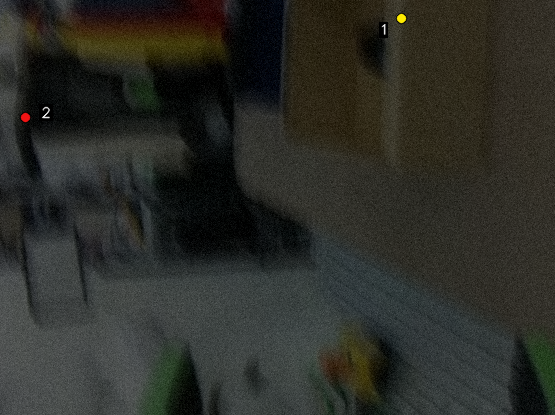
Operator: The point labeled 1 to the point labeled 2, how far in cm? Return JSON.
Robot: {"result_cm": 47.6}
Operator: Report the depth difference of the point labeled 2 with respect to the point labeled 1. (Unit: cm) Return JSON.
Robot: {"result_cm": 26.0}
